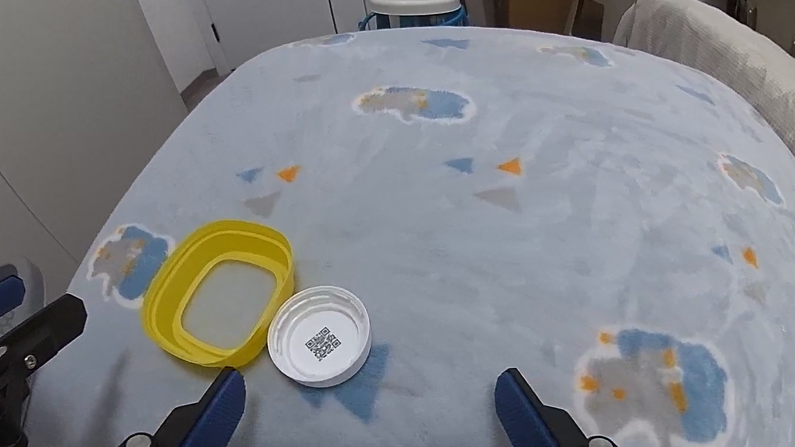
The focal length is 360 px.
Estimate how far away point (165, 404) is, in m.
0.14
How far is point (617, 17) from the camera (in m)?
0.59
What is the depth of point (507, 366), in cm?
12.6
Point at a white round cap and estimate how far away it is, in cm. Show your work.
Position in the image: (320, 336)
Edge pixels: (267, 342), (369, 332)
Apparent size = sqrt((369 - 267)^2 + (342 - 332)^2) = 102 px
True size: about 4.1 cm
Distance from the camera = focal length * true size / apparent size = 360 * 4.1 / 102 = 14.5 cm
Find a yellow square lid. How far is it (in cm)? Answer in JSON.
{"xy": [219, 302], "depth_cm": 16.3}
